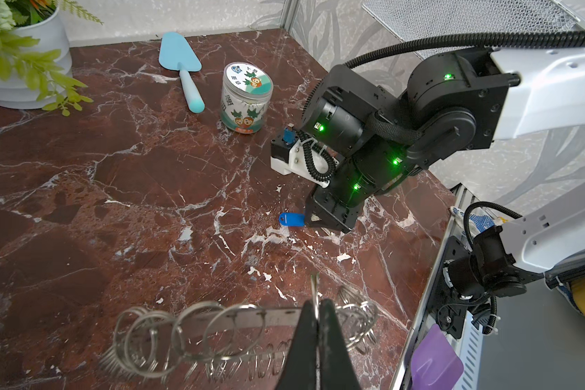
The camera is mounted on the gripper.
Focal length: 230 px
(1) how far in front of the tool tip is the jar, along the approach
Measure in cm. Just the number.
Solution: 36.6
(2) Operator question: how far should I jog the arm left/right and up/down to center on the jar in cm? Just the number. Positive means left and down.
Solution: [+11.6, -4.9]
